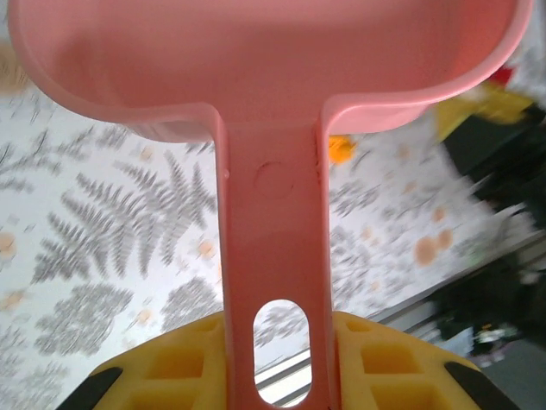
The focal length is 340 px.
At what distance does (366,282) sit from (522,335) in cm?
20.3

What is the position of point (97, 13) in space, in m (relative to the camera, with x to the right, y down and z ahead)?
(-0.058, -0.063, 0.109)

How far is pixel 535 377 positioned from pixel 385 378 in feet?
2.271

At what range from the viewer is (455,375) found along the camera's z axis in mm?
61

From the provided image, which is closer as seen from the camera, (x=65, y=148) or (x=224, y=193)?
(x=224, y=193)

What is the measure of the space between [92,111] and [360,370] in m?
0.081

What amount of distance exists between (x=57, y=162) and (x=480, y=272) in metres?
0.539

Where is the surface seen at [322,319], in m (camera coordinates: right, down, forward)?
(0.011, 0.025, 0.074)

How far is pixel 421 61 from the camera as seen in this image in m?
0.110

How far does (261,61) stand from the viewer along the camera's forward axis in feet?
0.373

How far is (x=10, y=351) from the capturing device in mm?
257

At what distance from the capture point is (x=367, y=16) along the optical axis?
0.373 feet

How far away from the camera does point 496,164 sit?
0.836 feet

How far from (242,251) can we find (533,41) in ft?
2.254

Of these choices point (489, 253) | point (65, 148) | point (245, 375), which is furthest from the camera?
point (489, 253)

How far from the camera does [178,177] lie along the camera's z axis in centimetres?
30.6

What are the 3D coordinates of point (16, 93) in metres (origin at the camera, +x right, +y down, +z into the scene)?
(-0.193, -0.084, 0.253)

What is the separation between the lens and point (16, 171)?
0.835ft

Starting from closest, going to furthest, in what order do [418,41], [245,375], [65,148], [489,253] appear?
[245,375]
[418,41]
[65,148]
[489,253]

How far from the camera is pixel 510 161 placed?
248 mm

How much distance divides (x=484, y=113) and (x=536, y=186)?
6.4cm

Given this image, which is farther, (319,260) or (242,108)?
(242,108)

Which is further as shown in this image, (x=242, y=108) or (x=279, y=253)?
(x=242, y=108)
